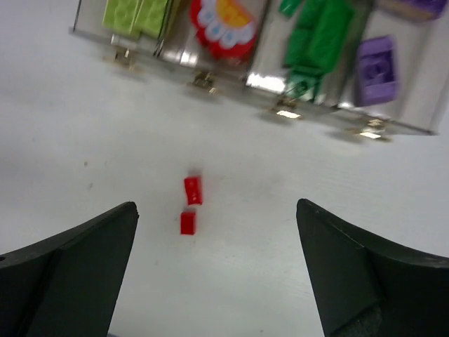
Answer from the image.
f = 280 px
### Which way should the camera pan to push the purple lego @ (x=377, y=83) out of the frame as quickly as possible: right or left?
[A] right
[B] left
B

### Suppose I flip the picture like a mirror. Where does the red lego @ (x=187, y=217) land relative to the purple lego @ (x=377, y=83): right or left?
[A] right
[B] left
A

